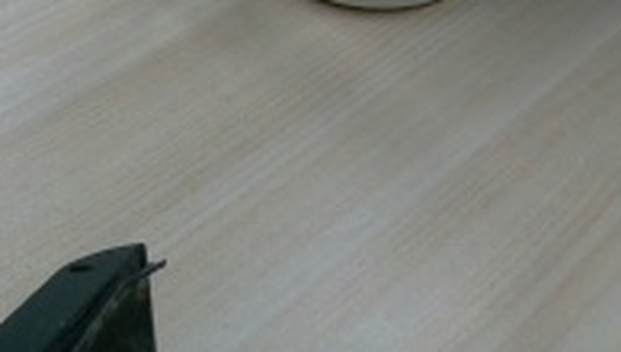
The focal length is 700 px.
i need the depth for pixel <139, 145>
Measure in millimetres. 167 millimetres
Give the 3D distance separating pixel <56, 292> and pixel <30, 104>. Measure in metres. 0.105 metres
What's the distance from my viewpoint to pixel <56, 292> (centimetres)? 8.3 centimetres
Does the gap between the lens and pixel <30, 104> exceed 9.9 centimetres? yes
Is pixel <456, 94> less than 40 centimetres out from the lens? yes
